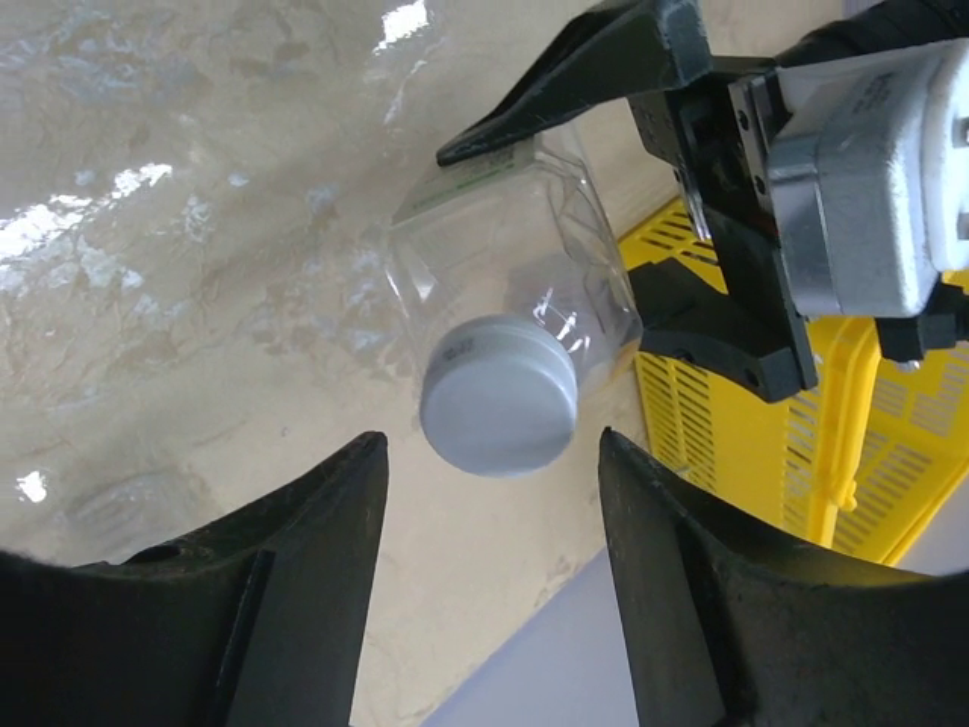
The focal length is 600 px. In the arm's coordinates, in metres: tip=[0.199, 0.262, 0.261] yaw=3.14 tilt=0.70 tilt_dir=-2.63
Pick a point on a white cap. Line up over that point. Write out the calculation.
White cap: pixel (500, 394)
Where the gripper would land: (488, 441)
Gap right in the image ≈ 0.003 m
Gap up in the image ≈ 0.013 m
Image right, in the arm's axes = (cos(yaw), sin(yaw)) = (cos(3.14), sin(3.14)) = (-1.000, 0.002)
Image up, in the arm's axes = (-sin(yaw), cos(yaw)) = (-0.002, -1.000)
Move = gap right * image right + gap up * image up = 0.003 * (-1.000, 0.002) + 0.013 * (-0.002, -1.000) = (-0.003, -0.013) m
New position = tip + move = (0.199, 0.262) + (-0.003, -0.013) = (0.196, 0.249) m
Length of the move = sqrt((-0.003)^2 + (-0.013)^2) = 0.013 m
Lined up before moving (within 0.02 m)? 0.013 < 0.02, so yes
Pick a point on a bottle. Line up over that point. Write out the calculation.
Bottle: pixel (506, 273)
Where the gripper would land: (488, 441)
Gap right in the image ≈ 0.038 m
Gap up in the image ≈ 0.022 m
Image right, in the arm's axes = (cos(yaw), sin(yaw)) = (cos(3.14), sin(3.14)) = (-1.000, 0.002)
Image up, in the arm's axes = (-sin(yaw), cos(yaw)) = (-0.002, -1.000)
Move = gap right * image right + gap up * image up = 0.038 * (-1.000, 0.002) + 0.022 * (-0.002, -1.000) = (-0.038, -0.022) m
New position = tip + move = (0.199, 0.262) + (-0.038, -0.022) = (0.161, 0.240) m
Length of the move = sqrt((-0.038)^2 + (-0.022)^2) = 0.044 m
Lined up before moving (within 0.02 m)? 0.044 >= 0.02, so no
